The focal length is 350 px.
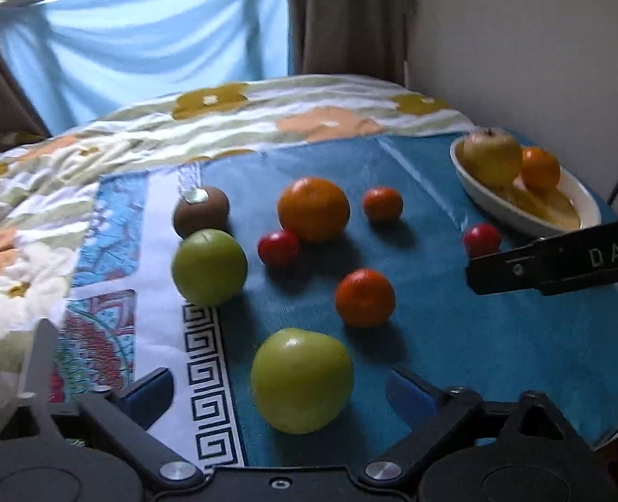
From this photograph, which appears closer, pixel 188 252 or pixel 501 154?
pixel 188 252

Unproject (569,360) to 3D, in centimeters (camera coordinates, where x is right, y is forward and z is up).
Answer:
(20.6, 20.6, -7.6)

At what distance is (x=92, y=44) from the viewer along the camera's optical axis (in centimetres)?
111.8

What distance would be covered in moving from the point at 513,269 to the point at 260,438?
0.161 metres

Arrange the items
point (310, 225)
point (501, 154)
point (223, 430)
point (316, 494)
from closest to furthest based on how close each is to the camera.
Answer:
1. point (316, 494)
2. point (223, 430)
3. point (310, 225)
4. point (501, 154)

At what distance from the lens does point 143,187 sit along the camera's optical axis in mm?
371

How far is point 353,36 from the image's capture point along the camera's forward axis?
1.378 metres

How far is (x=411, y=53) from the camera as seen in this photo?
1.384m

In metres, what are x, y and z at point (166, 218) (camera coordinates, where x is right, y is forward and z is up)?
(-0.139, 0.324, 0.034)

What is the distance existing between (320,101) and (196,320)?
1007 mm

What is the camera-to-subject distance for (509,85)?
953 millimetres

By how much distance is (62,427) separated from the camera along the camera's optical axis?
0.070m

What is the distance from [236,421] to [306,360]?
0.220ft

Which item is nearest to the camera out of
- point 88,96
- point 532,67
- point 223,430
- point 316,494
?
point 316,494

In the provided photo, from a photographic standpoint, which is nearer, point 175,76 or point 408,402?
point 408,402

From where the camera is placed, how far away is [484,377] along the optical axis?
0.201 m

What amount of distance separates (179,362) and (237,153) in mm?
681

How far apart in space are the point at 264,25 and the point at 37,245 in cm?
136.3

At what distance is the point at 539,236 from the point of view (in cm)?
29.0

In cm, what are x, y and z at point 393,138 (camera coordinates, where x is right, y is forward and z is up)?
(11.8, 46.0, 15.9)

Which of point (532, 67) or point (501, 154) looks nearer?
point (501, 154)

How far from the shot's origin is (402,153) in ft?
1.398

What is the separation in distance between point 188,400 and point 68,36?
5.462ft
